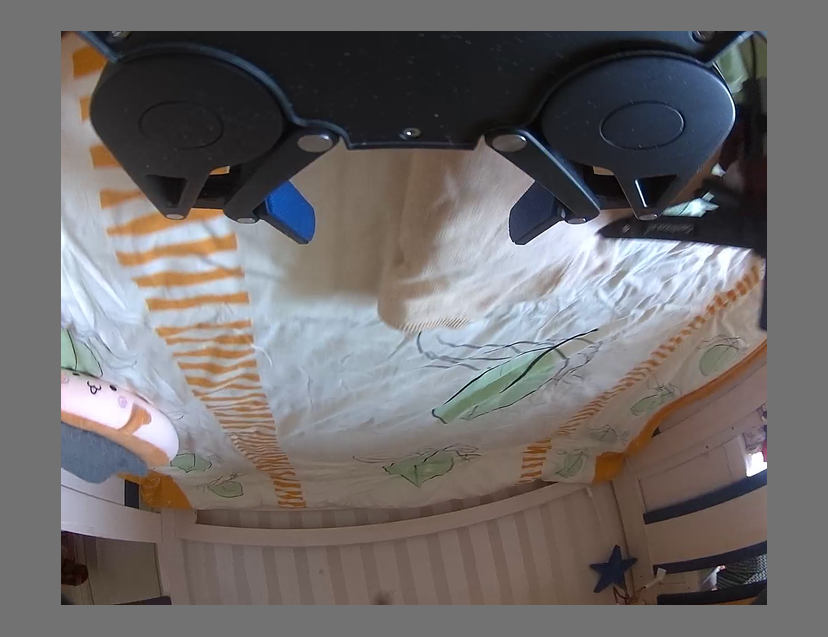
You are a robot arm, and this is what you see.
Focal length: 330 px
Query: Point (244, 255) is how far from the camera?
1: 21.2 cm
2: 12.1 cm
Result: 1
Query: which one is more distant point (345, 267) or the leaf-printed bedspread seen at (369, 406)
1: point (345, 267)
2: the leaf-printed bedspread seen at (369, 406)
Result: 2
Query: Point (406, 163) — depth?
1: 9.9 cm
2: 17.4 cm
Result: 2
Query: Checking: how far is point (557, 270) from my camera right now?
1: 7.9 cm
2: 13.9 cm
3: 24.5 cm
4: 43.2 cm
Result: 3
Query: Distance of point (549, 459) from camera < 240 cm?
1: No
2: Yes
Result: 2
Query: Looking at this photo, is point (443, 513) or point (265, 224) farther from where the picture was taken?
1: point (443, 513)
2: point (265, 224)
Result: 1
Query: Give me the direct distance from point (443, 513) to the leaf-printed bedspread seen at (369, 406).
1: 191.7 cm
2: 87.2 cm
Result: 2
